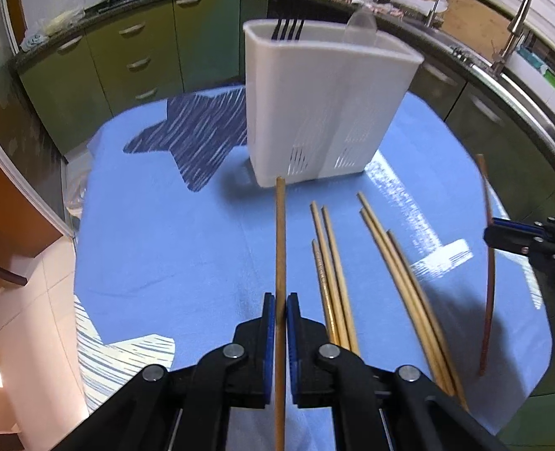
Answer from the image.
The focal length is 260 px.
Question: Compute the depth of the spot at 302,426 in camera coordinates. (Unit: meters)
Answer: 0.156 meters

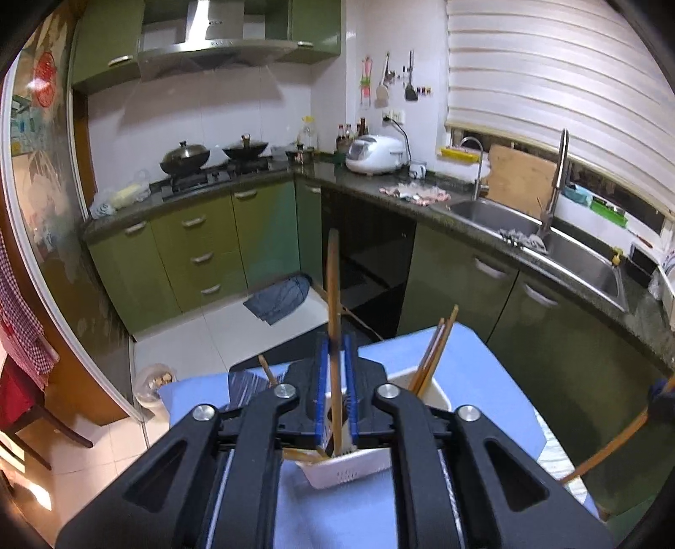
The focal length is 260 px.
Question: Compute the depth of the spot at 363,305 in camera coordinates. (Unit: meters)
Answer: 1.357 meters

